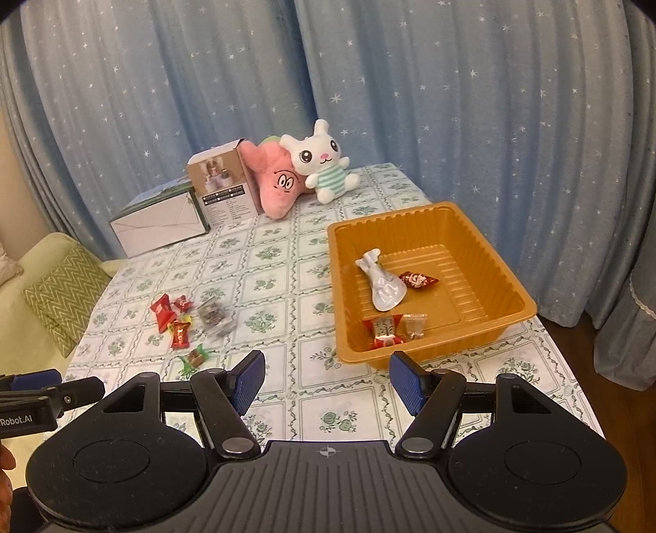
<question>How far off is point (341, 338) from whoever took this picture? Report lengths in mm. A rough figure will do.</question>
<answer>306mm</answer>
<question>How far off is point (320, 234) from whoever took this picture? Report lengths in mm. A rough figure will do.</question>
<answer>590mm</answer>
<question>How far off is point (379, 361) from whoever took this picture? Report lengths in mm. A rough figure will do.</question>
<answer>310mm</answer>
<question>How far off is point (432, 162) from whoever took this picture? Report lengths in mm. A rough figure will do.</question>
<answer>868mm</answer>
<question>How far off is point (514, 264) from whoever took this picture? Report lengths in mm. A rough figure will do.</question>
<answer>1067mm</answer>
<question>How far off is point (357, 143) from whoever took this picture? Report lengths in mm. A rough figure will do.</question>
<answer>808mm</answer>
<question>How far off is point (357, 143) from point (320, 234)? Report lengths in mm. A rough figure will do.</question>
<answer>387mm</answer>
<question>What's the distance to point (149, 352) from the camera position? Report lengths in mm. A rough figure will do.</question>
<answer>439mm</answer>
